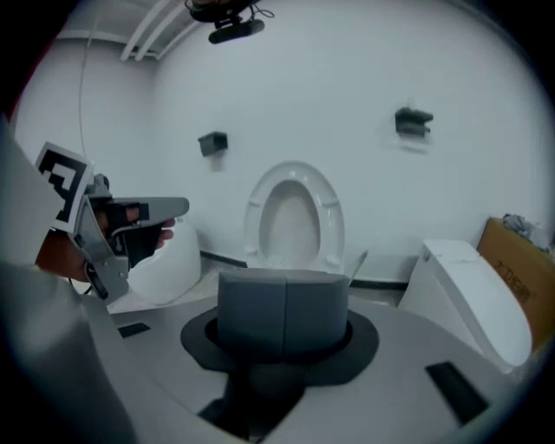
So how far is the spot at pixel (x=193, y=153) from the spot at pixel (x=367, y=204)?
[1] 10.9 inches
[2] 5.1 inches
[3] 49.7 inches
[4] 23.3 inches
3
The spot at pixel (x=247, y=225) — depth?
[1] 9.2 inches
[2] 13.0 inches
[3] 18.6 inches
3
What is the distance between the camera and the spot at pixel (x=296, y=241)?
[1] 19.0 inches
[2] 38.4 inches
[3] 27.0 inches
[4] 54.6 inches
1
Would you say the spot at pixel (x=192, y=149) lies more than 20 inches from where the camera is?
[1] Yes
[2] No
1
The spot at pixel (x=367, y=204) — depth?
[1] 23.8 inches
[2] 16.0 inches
1
